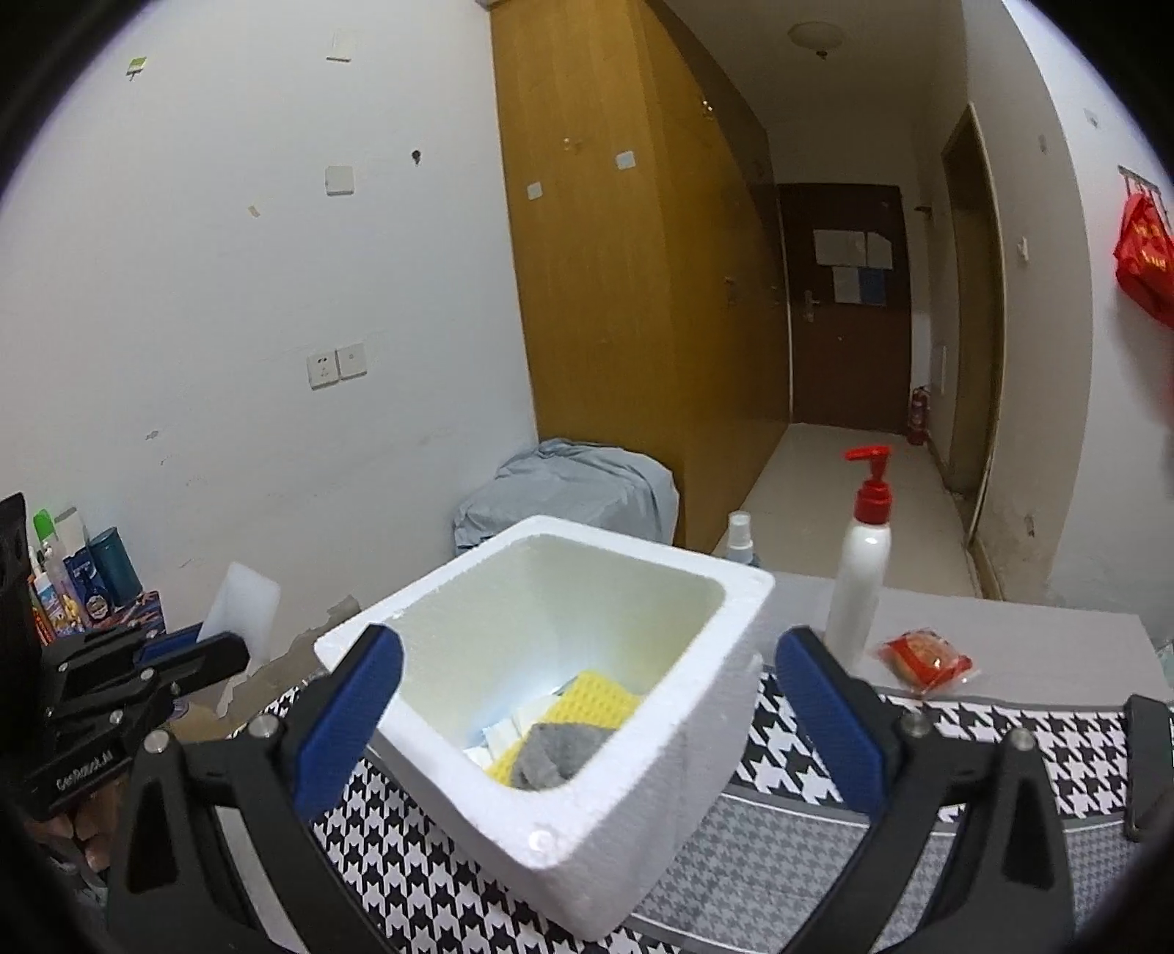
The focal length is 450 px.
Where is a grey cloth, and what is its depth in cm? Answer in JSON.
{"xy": [593, 485], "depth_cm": 137.0}
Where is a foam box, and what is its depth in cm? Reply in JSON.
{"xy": [552, 601], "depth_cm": 30.4}
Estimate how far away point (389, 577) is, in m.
1.232
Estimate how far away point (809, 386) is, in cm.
333.8
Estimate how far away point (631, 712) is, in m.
0.248
